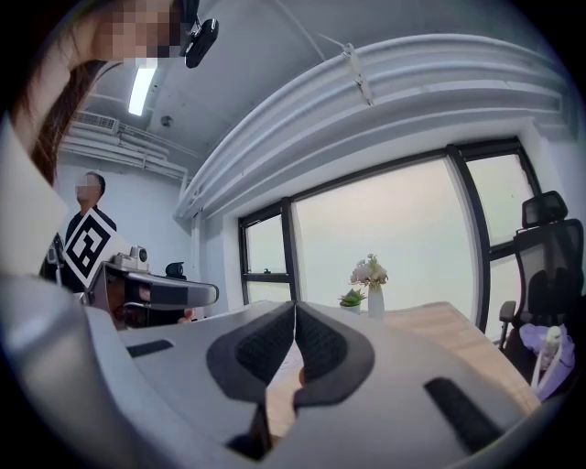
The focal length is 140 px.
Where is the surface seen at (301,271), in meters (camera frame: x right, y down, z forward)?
(0.065, 0.400, 1.463)

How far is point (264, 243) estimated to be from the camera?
184.2cm

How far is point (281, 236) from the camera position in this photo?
1.67 m

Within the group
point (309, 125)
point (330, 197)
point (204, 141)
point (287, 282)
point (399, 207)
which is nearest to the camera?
point (309, 125)

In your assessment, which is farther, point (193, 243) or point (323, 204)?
point (193, 243)

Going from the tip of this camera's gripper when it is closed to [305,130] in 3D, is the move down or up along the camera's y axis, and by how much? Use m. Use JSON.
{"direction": "up", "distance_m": 0.833}

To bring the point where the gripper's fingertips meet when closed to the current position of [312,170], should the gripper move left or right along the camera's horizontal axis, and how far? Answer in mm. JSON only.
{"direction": "right", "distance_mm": 149}

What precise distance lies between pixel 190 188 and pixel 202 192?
0.672 feet

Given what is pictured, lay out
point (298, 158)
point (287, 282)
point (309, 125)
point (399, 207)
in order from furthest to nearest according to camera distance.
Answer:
point (287, 282) > point (298, 158) > point (399, 207) > point (309, 125)

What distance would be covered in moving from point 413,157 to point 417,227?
59.4 cm

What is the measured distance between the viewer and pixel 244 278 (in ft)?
6.46

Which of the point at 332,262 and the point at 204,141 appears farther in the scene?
the point at 204,141

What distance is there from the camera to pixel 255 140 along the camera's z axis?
38.62 inches

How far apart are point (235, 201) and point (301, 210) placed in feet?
2.96

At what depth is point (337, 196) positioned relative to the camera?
4.289 feet

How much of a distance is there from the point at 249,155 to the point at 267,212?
2.604ft

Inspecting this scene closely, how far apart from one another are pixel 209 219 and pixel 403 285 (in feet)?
9.19

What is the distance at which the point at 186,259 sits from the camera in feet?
6.72

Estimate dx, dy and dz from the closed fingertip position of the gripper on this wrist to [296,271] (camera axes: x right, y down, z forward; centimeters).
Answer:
(1.2, 33.8, 132.4)

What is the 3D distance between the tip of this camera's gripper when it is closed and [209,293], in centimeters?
10.0

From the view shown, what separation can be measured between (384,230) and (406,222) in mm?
194

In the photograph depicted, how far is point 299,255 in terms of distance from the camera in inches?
58.71

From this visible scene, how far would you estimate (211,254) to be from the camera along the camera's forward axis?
205.0 centimetres

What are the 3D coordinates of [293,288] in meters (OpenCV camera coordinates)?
(-0.024, 0.560, 1.391)

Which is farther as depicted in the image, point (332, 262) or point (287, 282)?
point (287, 282)

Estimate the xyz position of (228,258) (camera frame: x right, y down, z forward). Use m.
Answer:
(-0.967, 0.347, 1.856)

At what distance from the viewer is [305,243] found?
148.6 centimetres
